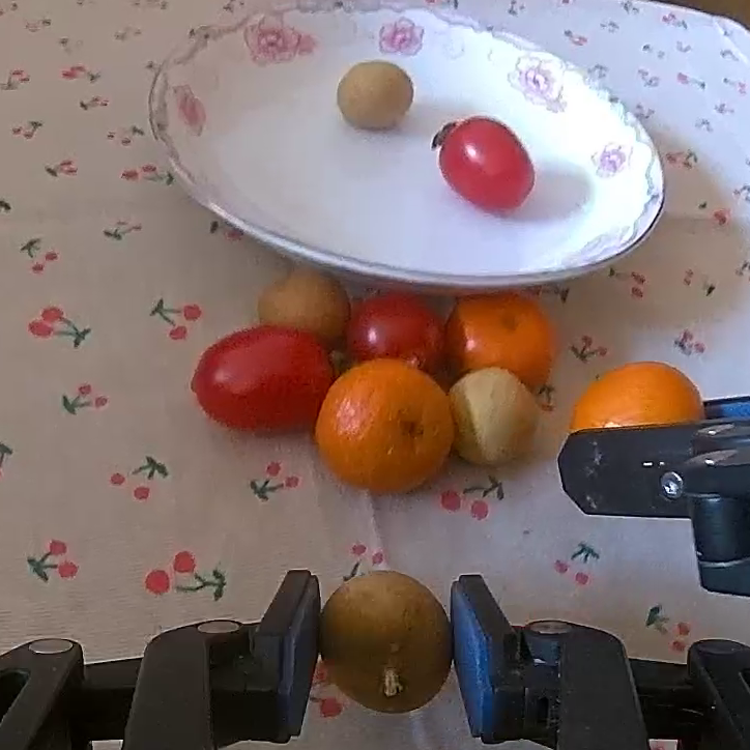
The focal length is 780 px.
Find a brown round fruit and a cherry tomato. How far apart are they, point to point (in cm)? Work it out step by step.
Brown round fruit: at (385, 632), depth ~ 13.5 cm
Cherry tomato: at (485, 163), depth ~ 25.3 cm
Gap in the image plane ~ 12.9 cm
Depth gap = 25.3 - 13.5 = 11.8 cm
Total distance = sqrt(gap in the image plane**2 + depth gap**2) = sqrt(12.9**2 + 11.8**2) = 17.5 cm
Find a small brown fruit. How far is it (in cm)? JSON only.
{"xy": [376, 93], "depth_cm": 27.5}
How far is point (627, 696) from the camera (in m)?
0.082
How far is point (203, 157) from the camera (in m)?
0.248
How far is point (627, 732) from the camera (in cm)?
7.4
